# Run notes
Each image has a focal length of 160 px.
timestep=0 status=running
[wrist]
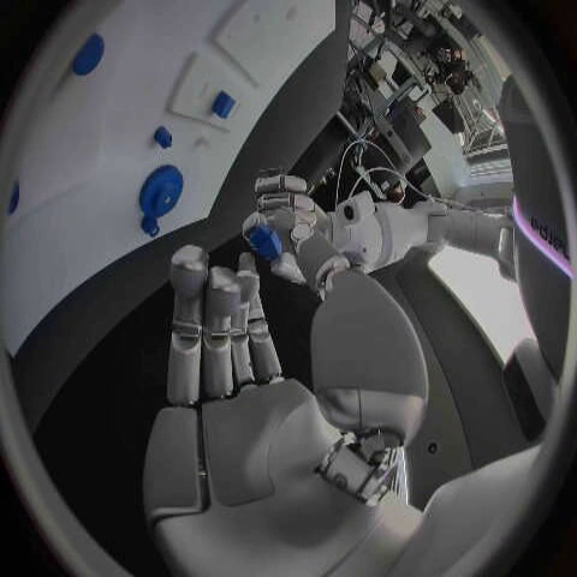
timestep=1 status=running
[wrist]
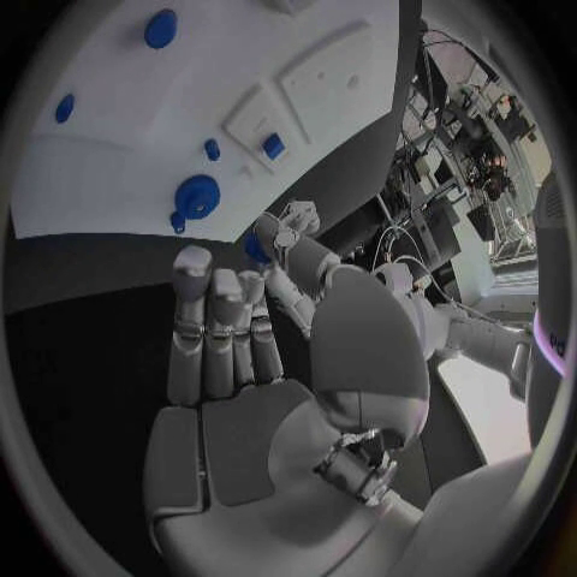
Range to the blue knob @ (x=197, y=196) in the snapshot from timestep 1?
~6.6 in
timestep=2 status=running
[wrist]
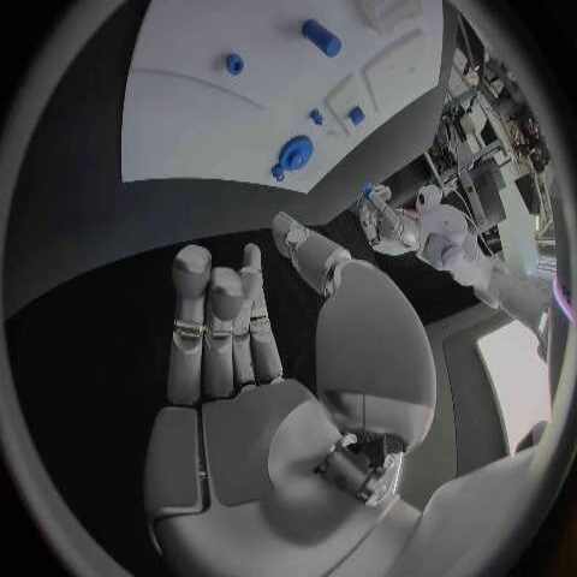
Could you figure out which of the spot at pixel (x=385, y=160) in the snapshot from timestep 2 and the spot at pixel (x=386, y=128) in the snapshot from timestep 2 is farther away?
The spot at pixel (x=385, y=160) in the snapshot from timestep 2
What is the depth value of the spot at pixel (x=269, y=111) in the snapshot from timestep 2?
~5.8 in
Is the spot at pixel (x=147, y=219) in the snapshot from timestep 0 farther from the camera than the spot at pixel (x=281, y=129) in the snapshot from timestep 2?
No
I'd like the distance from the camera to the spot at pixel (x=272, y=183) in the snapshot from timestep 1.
~9.8 in
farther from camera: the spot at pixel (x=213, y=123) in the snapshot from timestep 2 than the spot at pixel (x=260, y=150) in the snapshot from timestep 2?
No
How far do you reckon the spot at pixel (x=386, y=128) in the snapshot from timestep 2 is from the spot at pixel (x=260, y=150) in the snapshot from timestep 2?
~11.8 in
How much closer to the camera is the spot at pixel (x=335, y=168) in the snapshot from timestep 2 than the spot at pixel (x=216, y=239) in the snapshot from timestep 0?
5.7 in
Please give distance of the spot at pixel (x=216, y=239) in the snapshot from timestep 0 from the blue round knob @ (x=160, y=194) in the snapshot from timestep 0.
~14.5 in
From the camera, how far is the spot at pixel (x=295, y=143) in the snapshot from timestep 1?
~7.5 in
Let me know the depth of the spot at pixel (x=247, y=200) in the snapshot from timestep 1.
~10.0 in
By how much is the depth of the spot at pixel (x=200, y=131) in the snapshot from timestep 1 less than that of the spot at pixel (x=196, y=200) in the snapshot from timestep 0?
5.0 in
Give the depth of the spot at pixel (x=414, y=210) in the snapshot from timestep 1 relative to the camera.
~37.6 in
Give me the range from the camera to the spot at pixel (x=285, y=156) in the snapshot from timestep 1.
~8.0 in
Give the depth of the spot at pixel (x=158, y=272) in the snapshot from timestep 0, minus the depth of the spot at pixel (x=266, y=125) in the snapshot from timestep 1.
5.3 in
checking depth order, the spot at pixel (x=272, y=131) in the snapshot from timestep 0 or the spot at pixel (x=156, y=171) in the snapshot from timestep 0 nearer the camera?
The spot at pixel (x=156, y=171) in the snapshot from timestep 0
